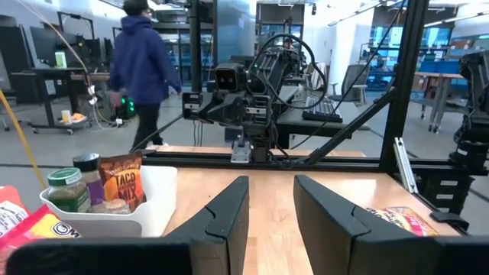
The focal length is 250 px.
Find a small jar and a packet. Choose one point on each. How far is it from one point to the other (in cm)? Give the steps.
Small jar: at (69, 197), depth ≈ 38.9 cm
Packet: at (119, 169), depth ≈ 44.1 cm
Difference in the image plane ≈ 6.7 cm
Depth difference = 44.1 − 38.9 = 5.2 cm
Total distance = √(difference in the image plane² + depth difference²) = √(6.7² + 5.2²) = 8.5 cm
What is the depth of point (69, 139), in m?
3.414
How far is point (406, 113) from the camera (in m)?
0.638
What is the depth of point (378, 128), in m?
3.821
